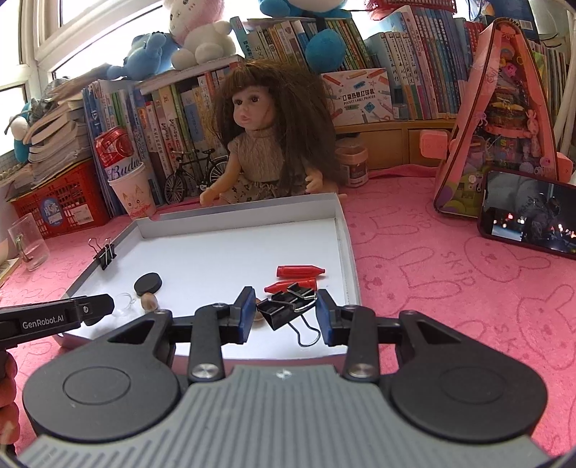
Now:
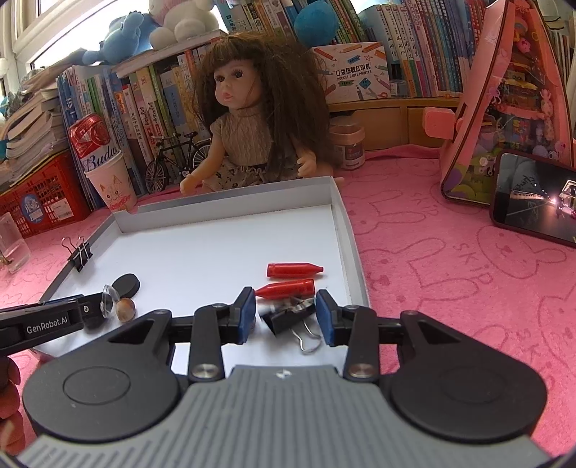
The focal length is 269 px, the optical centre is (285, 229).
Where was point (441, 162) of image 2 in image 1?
[437, 180]
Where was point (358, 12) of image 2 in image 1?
[364, 38]
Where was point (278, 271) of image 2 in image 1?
[286, 272]
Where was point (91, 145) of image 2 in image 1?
[116, 156]
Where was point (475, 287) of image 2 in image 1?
[458, 288]
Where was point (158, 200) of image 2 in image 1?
[178, 210]
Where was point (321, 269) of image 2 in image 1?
[323, 271]
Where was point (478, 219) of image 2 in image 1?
[467, 230]
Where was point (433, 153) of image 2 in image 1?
[431, 172]
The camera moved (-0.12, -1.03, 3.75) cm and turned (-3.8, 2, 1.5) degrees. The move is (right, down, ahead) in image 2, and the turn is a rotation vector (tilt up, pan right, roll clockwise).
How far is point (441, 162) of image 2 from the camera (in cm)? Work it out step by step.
In image 1: (437, 180)
Lens distortion: too large to triangulate
Depth ≈ 29.2 cm
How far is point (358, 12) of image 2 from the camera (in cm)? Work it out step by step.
In image 1: (364, 38)
Lens distortion: too large to triangulate
Depth ≈ 34.8 cm
